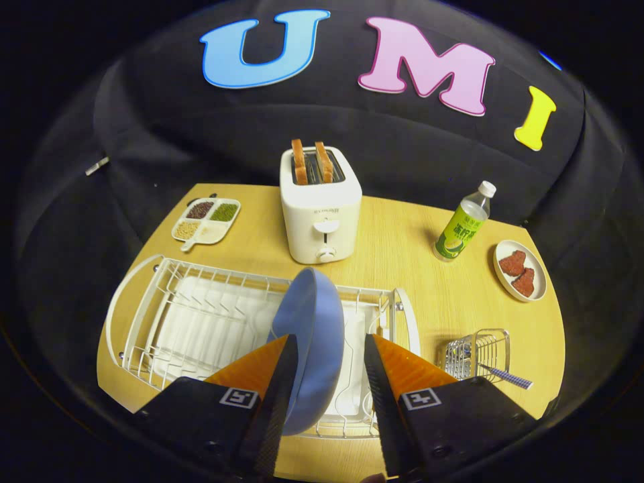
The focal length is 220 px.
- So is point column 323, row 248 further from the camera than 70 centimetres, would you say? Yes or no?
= no
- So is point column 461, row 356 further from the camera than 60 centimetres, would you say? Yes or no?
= no
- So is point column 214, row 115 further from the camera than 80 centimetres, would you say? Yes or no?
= no
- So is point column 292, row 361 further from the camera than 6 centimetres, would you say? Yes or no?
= yes
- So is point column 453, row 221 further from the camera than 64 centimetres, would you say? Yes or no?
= no
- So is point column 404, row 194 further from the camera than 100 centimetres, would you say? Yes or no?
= no
